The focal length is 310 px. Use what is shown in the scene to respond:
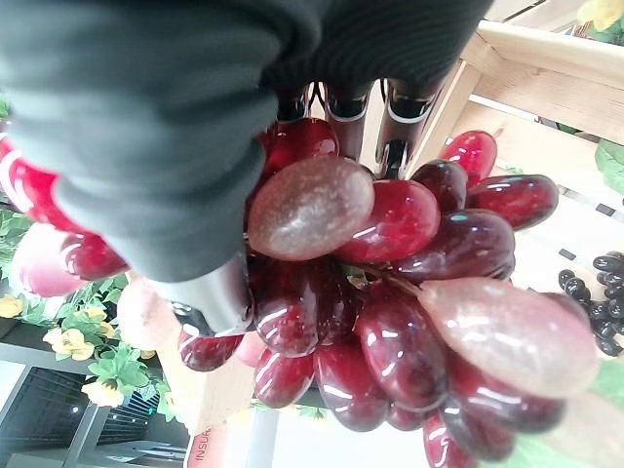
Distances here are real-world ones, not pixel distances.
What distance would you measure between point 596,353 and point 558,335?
0.010m

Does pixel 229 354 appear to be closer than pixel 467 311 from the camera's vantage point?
No

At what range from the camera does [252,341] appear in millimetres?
121

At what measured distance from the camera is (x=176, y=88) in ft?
0.140

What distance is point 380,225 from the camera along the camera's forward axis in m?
0.080

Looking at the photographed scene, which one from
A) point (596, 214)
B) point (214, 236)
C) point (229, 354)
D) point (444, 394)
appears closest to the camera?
point (214, 236)

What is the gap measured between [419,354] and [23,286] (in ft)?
0.414

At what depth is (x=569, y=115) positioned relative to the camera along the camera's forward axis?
40.4cm

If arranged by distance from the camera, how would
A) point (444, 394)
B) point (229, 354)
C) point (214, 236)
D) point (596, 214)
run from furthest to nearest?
1. point (596, 214)
2. point (229, 354)
3. point (444, 394)
4. point (214, 236)

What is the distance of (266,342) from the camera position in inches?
3.51

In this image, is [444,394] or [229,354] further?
[229,354]

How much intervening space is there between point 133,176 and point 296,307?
5.2cm

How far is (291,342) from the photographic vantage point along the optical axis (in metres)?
0.086

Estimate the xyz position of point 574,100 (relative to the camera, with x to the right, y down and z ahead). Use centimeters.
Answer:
(36.5, -19.5, 40.1)

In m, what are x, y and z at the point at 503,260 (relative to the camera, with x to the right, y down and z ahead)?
(0.056, 0.003, 0.084)

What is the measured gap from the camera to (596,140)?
0.388 metres

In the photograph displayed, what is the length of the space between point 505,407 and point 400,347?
27 mm

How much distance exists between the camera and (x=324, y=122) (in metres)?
0.103

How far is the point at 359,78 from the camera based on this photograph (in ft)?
0.240

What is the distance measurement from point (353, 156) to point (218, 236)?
0.307 ft

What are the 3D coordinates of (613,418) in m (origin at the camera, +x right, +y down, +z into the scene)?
(0.082, 0.044, 0.078)

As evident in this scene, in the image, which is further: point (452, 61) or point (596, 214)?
point (596, 214)
